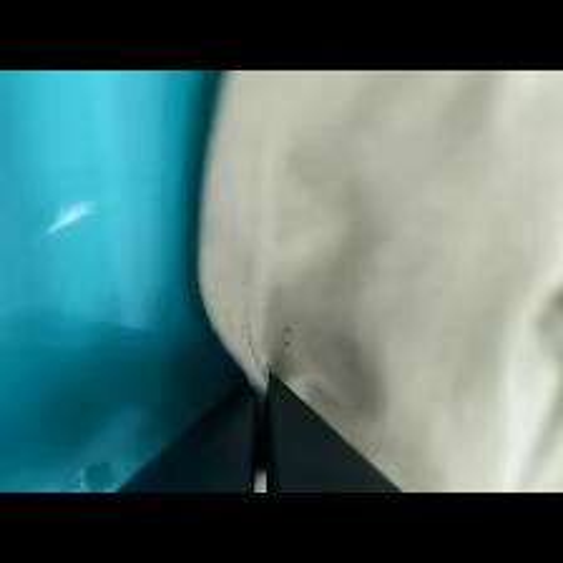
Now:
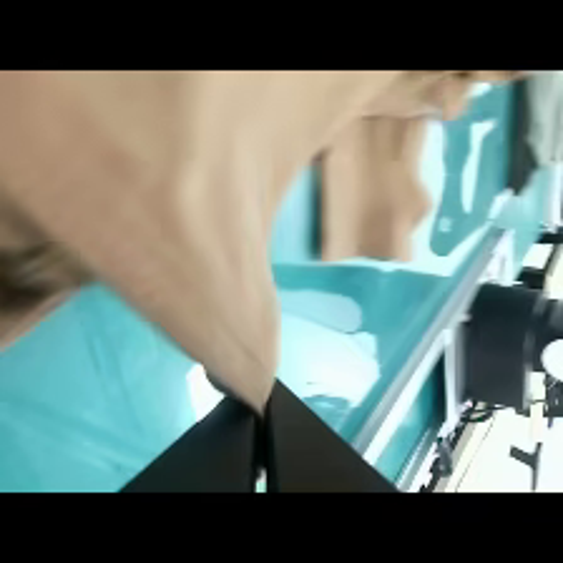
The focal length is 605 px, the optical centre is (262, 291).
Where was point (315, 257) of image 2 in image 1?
out of view
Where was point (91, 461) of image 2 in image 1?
out of view
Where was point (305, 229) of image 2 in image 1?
out of view
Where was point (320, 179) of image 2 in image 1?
out of view
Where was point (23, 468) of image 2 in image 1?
out of view
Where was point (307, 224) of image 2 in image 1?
out of view
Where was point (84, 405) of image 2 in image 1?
out of view
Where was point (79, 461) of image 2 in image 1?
out of view
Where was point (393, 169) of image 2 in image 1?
out of view
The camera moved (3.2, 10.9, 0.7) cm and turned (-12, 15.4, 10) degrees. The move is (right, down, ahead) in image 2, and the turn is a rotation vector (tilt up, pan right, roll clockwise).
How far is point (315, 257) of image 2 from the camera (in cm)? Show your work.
Match in image 1: out of view, so can't triangulate
Depth by eye ≈ 38.8 cm
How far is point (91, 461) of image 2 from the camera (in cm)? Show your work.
Match in image 1: out of view, so can't triangulate
Depth by eye ≈ 26.9 cm
